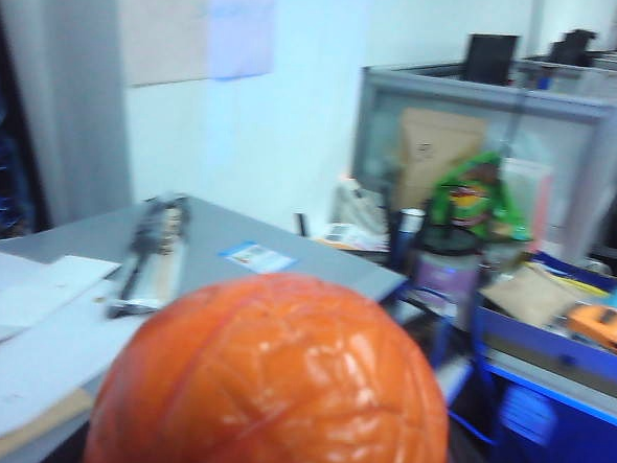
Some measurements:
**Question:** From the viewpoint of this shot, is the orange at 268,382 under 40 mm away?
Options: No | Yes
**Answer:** No

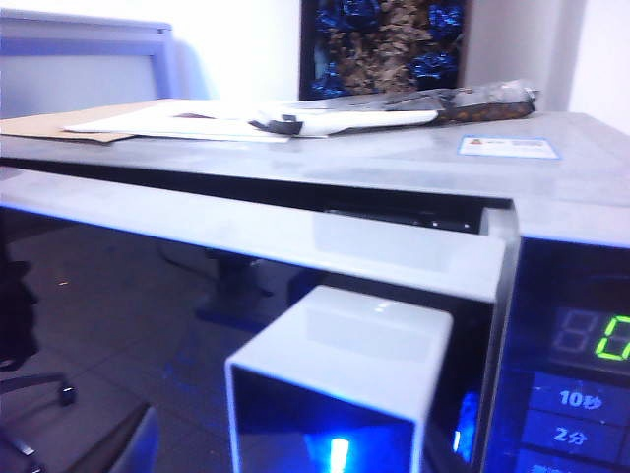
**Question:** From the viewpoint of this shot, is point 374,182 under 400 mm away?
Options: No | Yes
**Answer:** Yes

